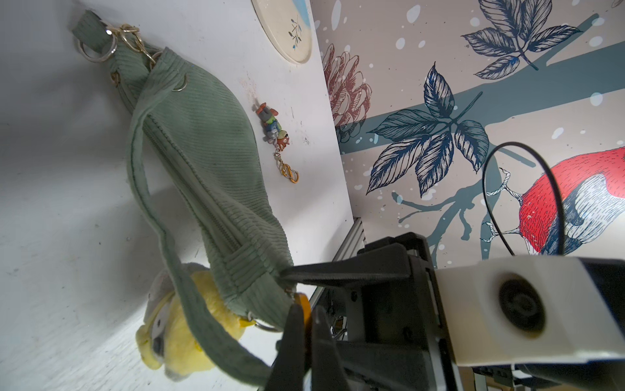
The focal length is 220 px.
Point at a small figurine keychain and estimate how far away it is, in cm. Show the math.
Position in the image: (276, 135)
Opposite edges: (263, 102), (295, 183)
Apparent size = sqrt((295 - 263)^2 + (183 - 102)^2) = 87 px
Real size ≈ 14.9 cm
Depth = focal length * real size / apparent size = 220 * 14.9 / 87 = 37.7 cm
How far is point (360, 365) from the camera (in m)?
0.11
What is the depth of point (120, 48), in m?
0.17
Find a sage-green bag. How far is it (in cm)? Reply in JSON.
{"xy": [194, 123], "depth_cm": 21.8}
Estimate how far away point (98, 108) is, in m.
0.18
